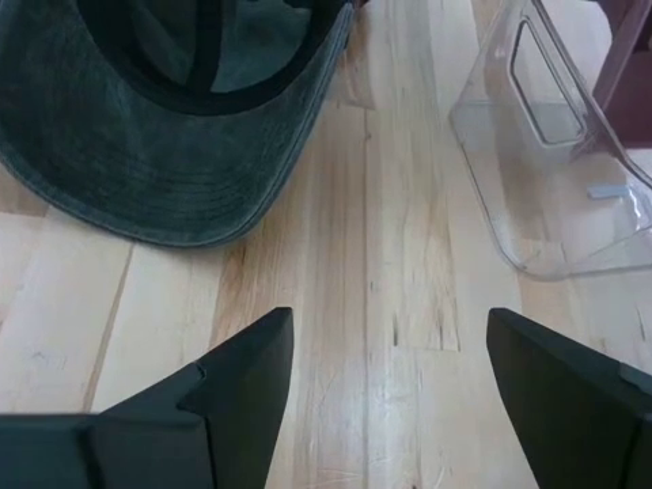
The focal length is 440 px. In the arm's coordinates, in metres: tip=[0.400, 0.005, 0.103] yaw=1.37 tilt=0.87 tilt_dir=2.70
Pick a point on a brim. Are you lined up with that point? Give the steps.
Brim: at (167, 175)
Spot straight below the gripper: (305, 395)
Offset right in the picture: about -0.079 m
Offset up in the picture: about 0.102 m
Picture right, in the arm's axes = (cos(yaw), sin(yaw)) = (cos(1.37), sin(1.37)) = (0.199, 0.980)
Picture up, in the arm's axes = (-sin(yaw), cos(yaw)) = (-0.980, 0.199)
Move = offset right * picture right + offset up * picture up = -0.079 * (0.199, 0.980) + 0.102 * (-0.980, 0.199) = (-0.116, -0.057) m
New position = tip + move = (0.400, 0.005) + (-0.116, -0.057) = (0.284, -0.052) m
Length of the move = sqrt((-0.116)^2 + (-0.057)^2) = 0.129 m
Lined up (within 0.02 m)? 0.129 >= 0.02, so no
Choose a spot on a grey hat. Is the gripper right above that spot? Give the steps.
Grey hat: at (150, 97)
Spot straight below the gripper: (305, 395)
Offset right in the picture: about -0.095 m
Offset up in the picture: about 0.146 m
Picture right, in the arm's axes = (cos(yaw), sin(yaw)) = (cos(1.37), sin(1.37)) = (0.199, 0.980)
Picture up, in the arm's axes = (-sin(yaw), cos(yaw)) = (-0.980, 0.199)
Move = offset right * picture right + offset up * picture up = -0.095 * (0.199, 0.980) + 0.146 * (-0.980, 0.199) = (-0.162, -0.064) m
New position = tip + move = (0.400, 0.005) + (-0.162, -0.064) = (0.238, -0.059) m
Length of the move = sqrt((-0.162)^2 + (-0.064)^2) = 0.174 m
Lined up (within 0.02 m)? 0.174 >= 0.02, so no
